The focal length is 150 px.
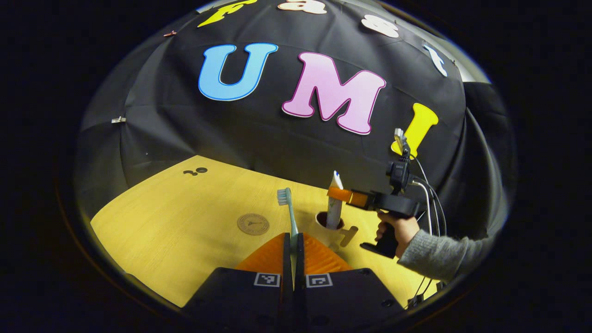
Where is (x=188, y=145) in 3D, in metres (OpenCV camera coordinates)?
(-0.556, -0.148, 0.613)

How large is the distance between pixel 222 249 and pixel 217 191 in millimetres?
271

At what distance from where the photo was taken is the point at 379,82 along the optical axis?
1.409 ft

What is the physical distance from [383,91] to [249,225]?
736mm

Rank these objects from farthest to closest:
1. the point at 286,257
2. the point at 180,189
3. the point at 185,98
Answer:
the point at 185,98 → the point at 180,189 → the point at 286,257

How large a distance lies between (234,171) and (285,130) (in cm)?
32.1

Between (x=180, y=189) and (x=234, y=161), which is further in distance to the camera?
(x=234, y=161)

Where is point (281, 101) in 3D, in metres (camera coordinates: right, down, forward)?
(-0.053, -0.290, 0.496)

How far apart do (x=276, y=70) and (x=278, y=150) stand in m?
0.371

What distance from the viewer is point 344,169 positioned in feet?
2.115

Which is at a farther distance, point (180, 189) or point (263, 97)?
point (263, 97)

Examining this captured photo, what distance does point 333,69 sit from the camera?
0.420m

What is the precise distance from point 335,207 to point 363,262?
0.200 m

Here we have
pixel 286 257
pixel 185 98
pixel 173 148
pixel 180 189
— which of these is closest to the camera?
pixel 286 257

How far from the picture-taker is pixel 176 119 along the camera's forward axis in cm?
50.5

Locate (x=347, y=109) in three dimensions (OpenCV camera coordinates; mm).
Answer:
(198, -268, 503)

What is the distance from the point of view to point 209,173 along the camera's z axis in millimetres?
572

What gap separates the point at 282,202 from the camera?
0.171 meters

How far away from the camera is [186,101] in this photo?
0.468m

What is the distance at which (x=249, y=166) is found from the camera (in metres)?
0.686

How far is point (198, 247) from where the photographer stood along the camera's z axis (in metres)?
0.248

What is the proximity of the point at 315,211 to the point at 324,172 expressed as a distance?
21.9 cm

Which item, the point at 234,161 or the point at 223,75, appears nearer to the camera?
the point at 223,75
